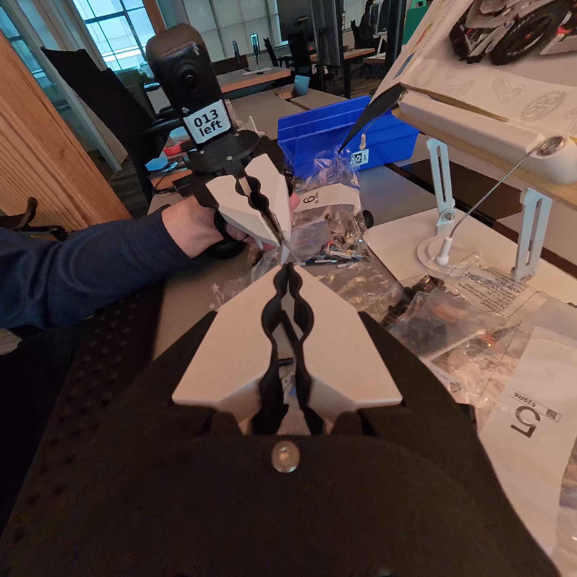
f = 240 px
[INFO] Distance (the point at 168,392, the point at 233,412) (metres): 0.018
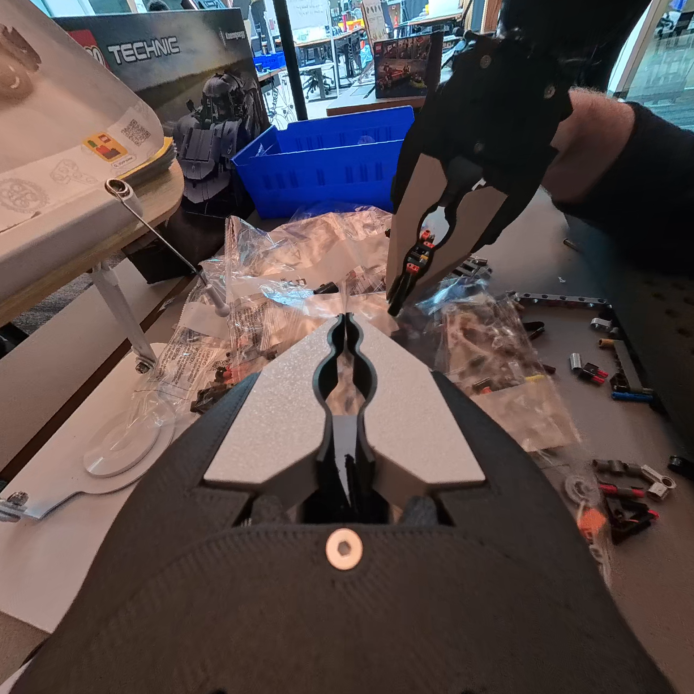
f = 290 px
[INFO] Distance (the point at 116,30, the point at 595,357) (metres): 0.582
